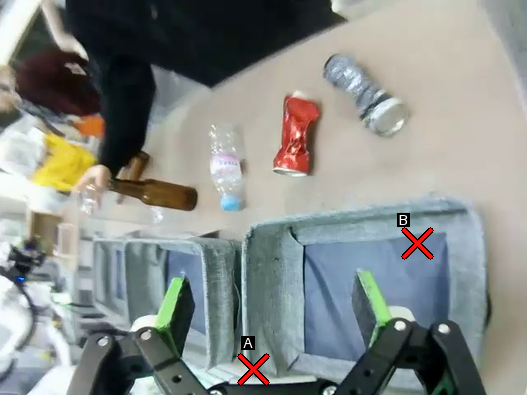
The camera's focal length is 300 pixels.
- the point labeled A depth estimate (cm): 35.6
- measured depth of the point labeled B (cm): 30.9
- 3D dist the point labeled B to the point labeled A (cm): 26.3
